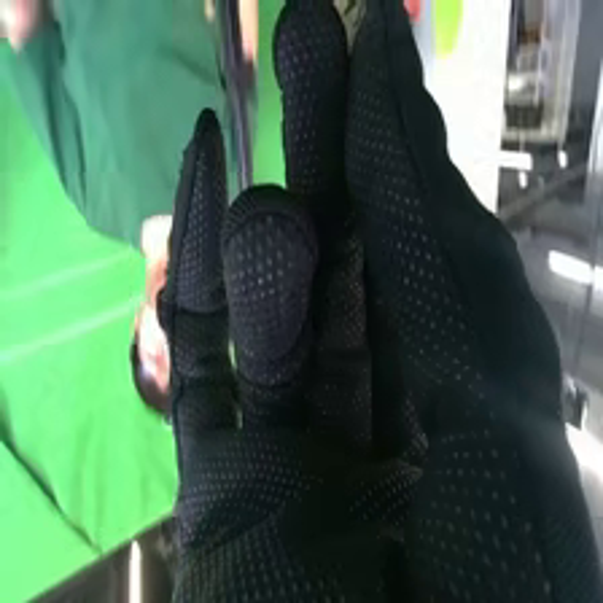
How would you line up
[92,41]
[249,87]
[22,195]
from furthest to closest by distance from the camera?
[22,195], [92,41], [249,87]

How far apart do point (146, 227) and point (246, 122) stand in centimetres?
40.1

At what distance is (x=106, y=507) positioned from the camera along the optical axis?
1125mm

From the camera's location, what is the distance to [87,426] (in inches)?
41.20

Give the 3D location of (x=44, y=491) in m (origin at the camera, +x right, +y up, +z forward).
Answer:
(-0.865, -0.360, 1.002)

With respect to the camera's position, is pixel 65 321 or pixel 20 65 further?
pixel 65 321

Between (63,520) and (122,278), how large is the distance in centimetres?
51.7

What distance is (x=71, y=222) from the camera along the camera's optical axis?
37.26 inches

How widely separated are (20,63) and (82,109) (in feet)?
0.346

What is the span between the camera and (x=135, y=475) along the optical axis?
1.171 m

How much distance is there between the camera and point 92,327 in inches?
40.02

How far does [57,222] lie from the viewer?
92.8cm

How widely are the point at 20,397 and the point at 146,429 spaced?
1.234ft

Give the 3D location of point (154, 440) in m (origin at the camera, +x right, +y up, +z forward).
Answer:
(-0.591, -0.314, 1.192)

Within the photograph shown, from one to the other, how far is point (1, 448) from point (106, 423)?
0.265 metres

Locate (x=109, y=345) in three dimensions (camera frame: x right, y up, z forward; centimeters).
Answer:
(-68.3, -9.3, 105.4)

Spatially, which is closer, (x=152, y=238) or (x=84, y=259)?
(x=152, y=238)

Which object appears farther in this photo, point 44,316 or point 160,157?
point 44,316

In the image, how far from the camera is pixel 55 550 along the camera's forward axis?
1.055 m

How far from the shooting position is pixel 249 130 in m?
0.360

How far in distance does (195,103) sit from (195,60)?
0.156ft

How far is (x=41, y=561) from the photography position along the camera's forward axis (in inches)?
40.86

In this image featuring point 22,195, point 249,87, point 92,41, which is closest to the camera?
point 249,87
